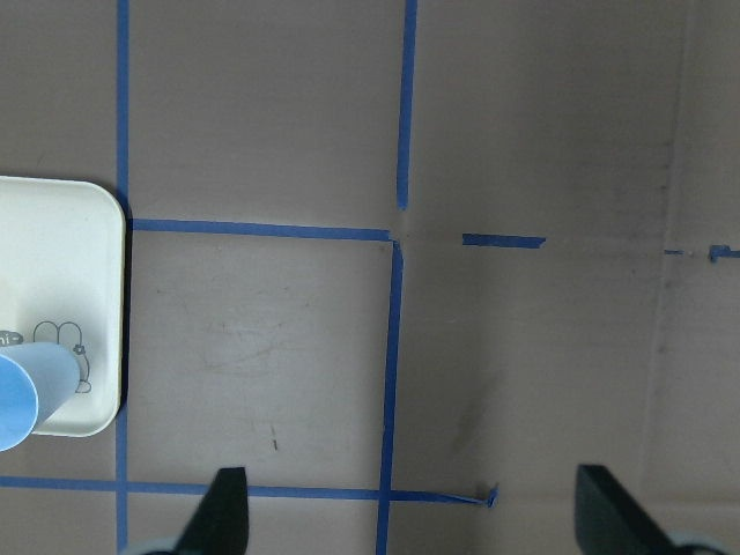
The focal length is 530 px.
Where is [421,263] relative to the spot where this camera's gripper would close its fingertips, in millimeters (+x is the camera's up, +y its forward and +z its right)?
(71, 314, 30)

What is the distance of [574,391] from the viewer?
1.606ft

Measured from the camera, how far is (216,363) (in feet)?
1.57

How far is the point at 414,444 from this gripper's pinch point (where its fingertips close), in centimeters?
34.4

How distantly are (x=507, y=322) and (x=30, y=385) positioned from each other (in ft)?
1.26

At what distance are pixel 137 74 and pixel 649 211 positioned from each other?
459 millimetres

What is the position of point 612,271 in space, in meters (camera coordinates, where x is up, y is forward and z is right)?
(0.005, 0.479, 0.213)

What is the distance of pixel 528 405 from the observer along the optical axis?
490 millimetres

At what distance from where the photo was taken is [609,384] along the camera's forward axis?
0.49 m

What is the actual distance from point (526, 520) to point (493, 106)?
38.0 cm

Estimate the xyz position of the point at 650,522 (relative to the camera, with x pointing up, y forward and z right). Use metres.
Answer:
(-0.053, 0.115, 0.059)

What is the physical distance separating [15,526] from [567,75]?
0.64m

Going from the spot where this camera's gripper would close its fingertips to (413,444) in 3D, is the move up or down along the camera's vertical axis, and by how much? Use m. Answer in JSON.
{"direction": "down", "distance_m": 0.095}

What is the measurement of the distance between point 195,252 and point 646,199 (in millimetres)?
400

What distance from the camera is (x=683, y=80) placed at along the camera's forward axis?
0.46m

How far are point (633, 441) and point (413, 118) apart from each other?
1.171ft

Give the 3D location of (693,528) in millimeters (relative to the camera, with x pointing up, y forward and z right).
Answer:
(-240, 507, 303)

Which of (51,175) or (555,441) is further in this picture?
(555,441)

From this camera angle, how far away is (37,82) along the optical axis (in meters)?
0.45

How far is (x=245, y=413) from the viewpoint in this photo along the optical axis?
483mm

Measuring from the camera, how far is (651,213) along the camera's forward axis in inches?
18.70

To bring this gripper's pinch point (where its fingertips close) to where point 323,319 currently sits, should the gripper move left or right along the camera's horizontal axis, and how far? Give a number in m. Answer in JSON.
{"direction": "left", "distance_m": 0.058}

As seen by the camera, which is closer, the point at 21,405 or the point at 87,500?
the point at 21,405

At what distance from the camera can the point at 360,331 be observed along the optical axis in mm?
479
